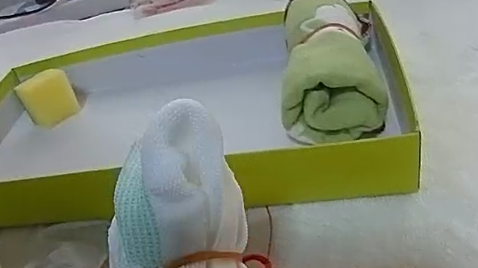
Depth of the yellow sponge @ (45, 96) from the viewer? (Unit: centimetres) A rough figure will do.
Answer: 34 centimetres.
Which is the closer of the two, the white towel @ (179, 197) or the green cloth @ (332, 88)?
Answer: The white towel.
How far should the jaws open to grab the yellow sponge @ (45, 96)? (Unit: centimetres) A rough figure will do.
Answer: 4 centimetres.
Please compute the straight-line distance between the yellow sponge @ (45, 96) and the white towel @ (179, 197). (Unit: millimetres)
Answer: 264 millimetres.
